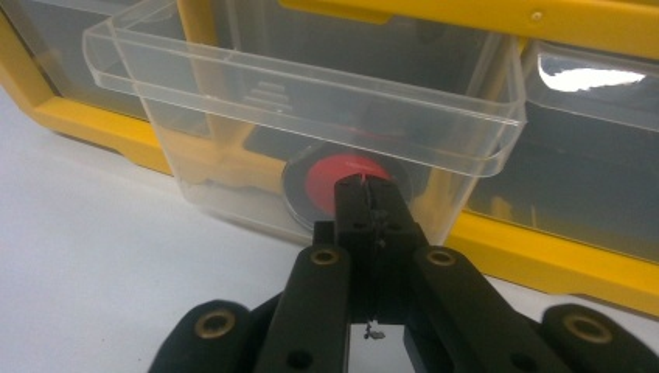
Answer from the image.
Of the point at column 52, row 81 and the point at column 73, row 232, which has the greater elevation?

point at column 52, row 81

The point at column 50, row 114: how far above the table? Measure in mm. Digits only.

22

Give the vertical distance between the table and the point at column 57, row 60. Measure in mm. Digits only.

53

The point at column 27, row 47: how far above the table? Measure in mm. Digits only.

56

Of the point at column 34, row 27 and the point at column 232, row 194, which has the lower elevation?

point at column 232, row 194

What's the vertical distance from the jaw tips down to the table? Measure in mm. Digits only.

60

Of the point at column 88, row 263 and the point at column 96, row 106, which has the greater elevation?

point at column 96, row 106

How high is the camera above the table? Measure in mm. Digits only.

149

